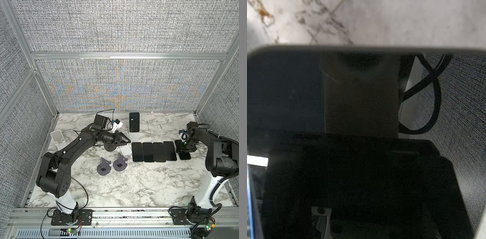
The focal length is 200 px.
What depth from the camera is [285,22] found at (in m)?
0.069

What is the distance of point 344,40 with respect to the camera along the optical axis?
0.072 m

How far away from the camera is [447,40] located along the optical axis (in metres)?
0.075

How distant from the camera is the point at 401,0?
7.0 cm

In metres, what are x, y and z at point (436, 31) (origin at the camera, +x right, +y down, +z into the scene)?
(0.024, -0.029, 0.074)

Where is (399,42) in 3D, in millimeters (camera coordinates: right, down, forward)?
(11, -25, 74)

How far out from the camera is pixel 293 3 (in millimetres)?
68

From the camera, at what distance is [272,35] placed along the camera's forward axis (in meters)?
0.070

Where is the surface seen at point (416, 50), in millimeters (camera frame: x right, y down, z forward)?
(17, -23, 74)

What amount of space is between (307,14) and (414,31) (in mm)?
37

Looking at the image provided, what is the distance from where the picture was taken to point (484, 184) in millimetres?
91

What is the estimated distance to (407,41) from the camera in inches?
2.90

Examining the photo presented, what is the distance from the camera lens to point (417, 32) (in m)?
0.073
